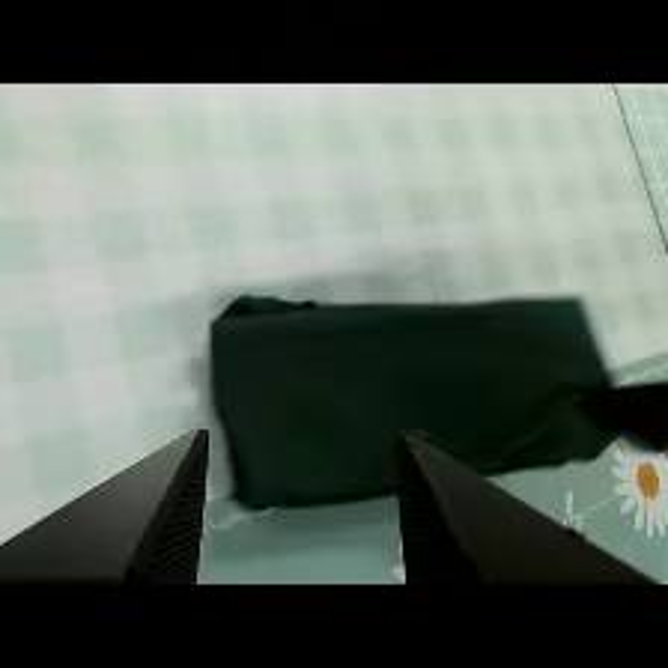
Input: How much further from the lens than the spot at pixel (135, 413) is the spot at pixel (633, 457)? Round it.
Output: 0.27 m
Input: Where along the depth axis is the spot at pixel (141, 338), counting from the camera? Round it.
Output: 0.53 m
Input: Need depth of the spot at pixel (228, 472) from the camera. Round it.
Output: 0.55 m
